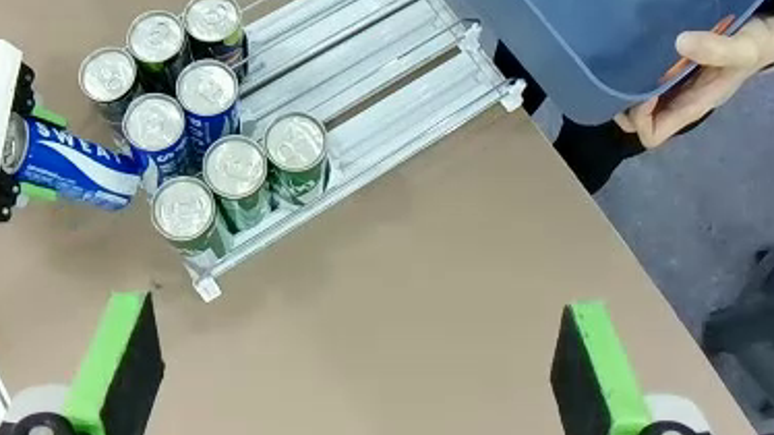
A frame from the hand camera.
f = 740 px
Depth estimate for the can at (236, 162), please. Looks like 23.0 in.
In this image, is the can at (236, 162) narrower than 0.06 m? yes
